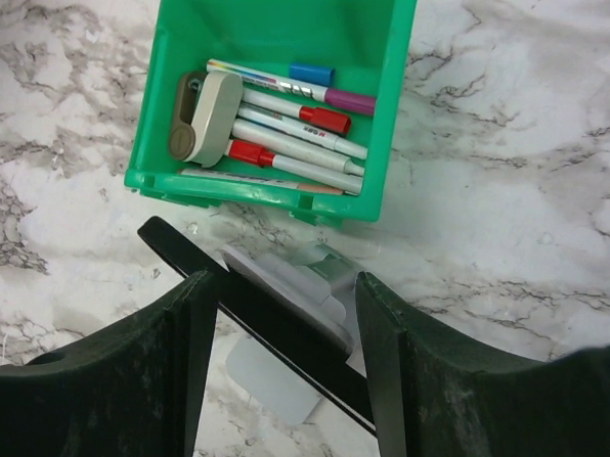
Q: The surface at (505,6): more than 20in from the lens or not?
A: Nope.
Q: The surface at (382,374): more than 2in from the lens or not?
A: Yep.
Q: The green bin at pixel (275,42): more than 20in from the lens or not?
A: Nope.
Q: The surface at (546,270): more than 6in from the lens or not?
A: Yep.
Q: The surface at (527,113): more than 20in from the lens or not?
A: Nope.
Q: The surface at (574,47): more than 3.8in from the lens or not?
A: Yep.
